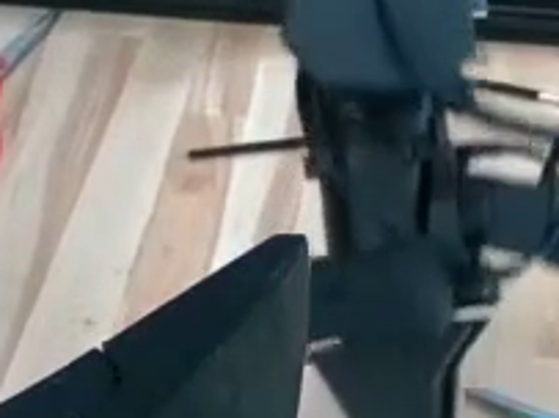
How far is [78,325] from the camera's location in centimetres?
49.8

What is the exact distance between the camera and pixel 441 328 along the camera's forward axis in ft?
0.918

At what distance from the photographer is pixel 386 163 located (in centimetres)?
29.2

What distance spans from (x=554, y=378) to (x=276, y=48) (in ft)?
1.089

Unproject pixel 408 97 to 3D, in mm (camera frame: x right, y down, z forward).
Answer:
(41, -35, 281)

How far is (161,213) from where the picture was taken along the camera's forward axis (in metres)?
0.554

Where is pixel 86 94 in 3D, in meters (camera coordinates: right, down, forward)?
(-0.127, -0.079, 0.634)

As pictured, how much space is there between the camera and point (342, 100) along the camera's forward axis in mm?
287

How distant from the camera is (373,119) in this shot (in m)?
0.291

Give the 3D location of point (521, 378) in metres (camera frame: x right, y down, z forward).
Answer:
(0.126, 0.088, 0.461)

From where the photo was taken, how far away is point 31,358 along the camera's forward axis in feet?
1.586

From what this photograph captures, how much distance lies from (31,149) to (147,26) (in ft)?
0.492

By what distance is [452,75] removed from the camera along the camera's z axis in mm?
270

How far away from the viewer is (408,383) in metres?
0.313
